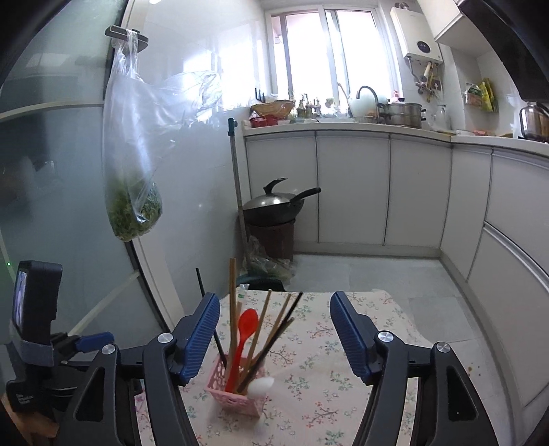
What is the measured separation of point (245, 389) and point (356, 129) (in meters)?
1.129

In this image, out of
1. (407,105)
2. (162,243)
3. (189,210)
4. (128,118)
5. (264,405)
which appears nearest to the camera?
(128,118)

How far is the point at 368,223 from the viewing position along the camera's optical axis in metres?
1.125

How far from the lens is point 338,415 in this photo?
0.250 metres

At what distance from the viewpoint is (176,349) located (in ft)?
0.237

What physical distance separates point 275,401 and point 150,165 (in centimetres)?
41.8

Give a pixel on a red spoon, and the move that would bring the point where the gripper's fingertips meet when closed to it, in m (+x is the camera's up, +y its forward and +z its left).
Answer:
(242, 339), offset (-0.097, 0.135, 0.047)

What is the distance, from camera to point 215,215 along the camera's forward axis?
0.876 m

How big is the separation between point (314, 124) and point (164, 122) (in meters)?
0.927

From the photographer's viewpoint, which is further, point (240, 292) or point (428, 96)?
point (428, 96)

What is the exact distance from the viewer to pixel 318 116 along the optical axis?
56.68 inches

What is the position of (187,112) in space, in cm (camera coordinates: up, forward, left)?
(17.2, 22.5, 11.7)

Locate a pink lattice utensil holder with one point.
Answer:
(237, 394)

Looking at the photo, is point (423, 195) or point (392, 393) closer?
point (392, 393)

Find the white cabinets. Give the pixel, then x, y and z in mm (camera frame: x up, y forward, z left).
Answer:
(353, 189), at (281, 1067, -420)

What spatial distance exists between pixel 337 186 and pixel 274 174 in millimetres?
356

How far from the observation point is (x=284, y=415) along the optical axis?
26.6 cm

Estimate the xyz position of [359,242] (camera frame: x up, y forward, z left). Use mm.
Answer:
(-6, 1190, -496)

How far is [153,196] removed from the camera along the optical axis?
268mm

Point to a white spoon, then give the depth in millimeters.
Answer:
(260, 386), 217 millimeters

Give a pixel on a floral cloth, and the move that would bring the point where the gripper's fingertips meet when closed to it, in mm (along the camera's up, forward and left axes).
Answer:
(326, 384), offset (-224, 186, -92)

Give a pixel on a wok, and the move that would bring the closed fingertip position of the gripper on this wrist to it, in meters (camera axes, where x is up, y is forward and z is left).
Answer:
[274, 203], offset (0.195, 0.762, 0.006)

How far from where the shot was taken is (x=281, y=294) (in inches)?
22.06
